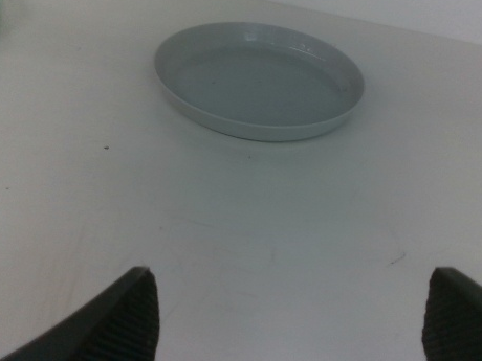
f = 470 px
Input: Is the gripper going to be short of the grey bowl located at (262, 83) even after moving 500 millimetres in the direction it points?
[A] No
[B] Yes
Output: [A] No
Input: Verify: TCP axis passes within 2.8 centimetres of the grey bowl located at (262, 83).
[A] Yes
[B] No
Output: [A] Yes
